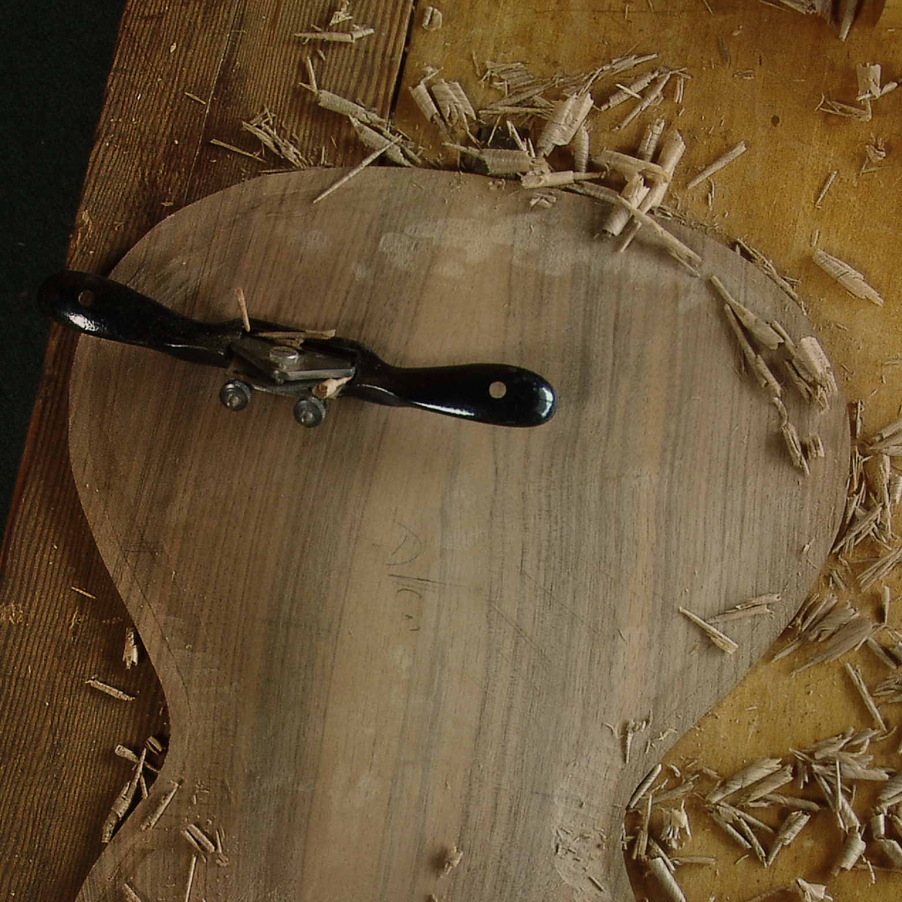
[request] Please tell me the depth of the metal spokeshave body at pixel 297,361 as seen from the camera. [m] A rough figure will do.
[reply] Roughly 0.73 m.
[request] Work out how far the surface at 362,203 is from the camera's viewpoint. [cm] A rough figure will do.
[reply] 79 cm, roughly.
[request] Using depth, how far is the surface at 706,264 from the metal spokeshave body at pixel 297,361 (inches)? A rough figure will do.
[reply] Best guess: 8 in.
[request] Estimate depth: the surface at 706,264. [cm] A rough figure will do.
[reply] Roughly 78 cm.
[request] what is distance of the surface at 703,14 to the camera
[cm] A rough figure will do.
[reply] The depth is 81 cm.
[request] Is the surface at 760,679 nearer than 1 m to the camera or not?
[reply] Yep
